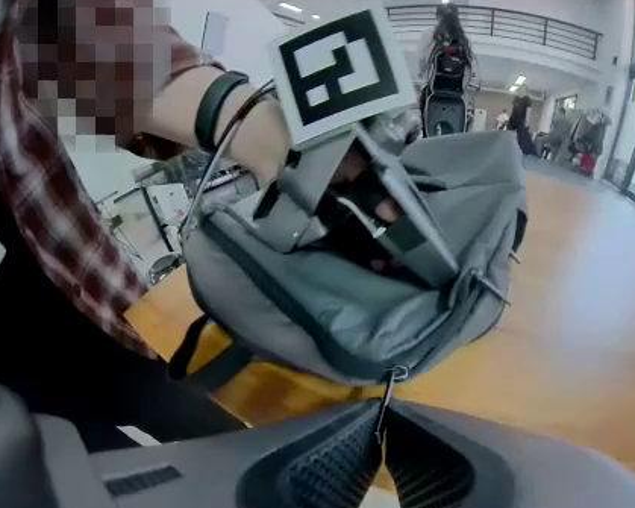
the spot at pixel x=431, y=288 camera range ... 0.161 m
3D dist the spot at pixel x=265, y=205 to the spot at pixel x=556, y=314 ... 0.288 m
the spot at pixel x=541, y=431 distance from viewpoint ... 0.071 m
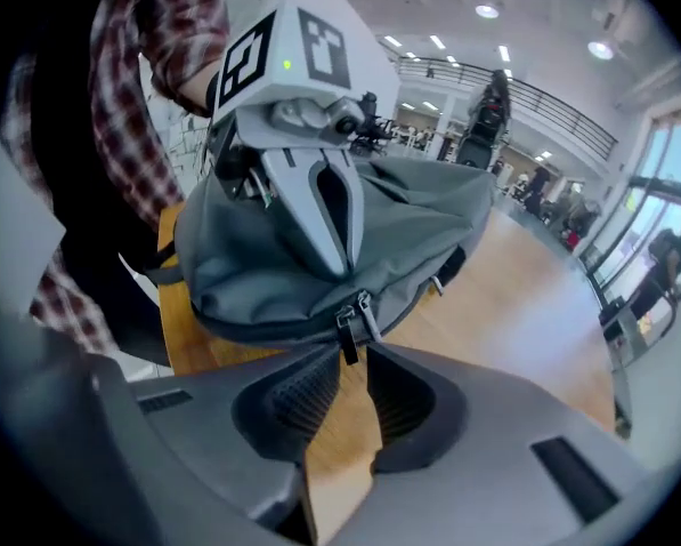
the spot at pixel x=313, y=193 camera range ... 0.114 m
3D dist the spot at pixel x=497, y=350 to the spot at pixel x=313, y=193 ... 0.268 m
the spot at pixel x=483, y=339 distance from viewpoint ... 0.169 m
